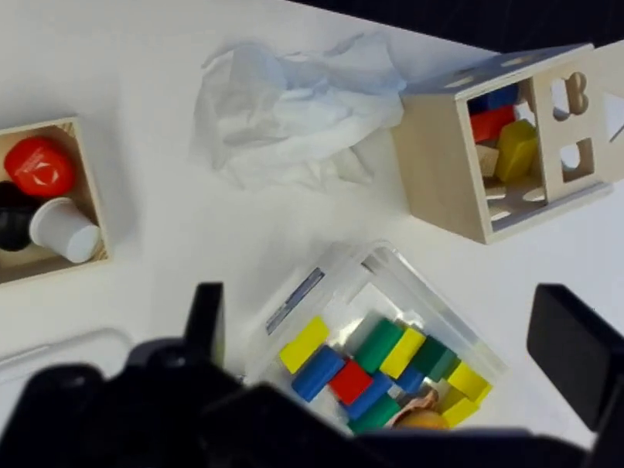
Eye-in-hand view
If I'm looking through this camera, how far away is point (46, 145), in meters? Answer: 0.475 meters
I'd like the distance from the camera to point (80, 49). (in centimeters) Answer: 50.8 centimeters
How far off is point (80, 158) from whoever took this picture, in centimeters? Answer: 47.5 centimeters
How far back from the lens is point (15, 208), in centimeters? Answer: 47.3 centimeters
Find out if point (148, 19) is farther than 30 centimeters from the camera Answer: yes
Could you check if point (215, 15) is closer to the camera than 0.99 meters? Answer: yes
